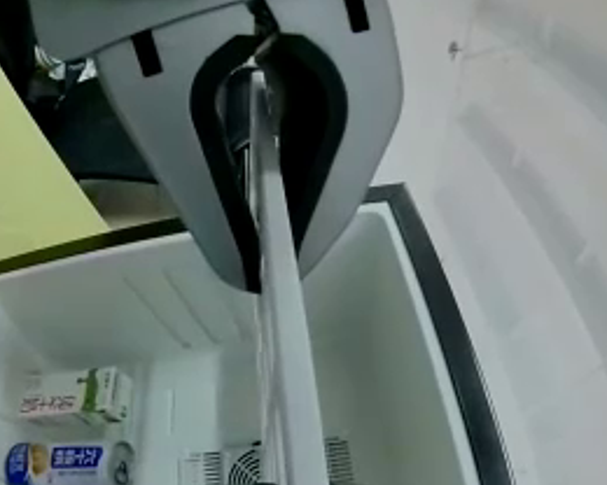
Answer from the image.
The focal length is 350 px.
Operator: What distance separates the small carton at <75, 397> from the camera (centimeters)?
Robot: 29.4 centimetres
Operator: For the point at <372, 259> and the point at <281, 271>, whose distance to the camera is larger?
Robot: The point at <372, 259>
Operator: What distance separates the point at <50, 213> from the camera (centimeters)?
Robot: 50.2 centimetres
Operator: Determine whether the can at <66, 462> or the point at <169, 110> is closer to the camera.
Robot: The point at <169, 110>
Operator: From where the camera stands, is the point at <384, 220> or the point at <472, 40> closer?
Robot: The point at <384, 220>
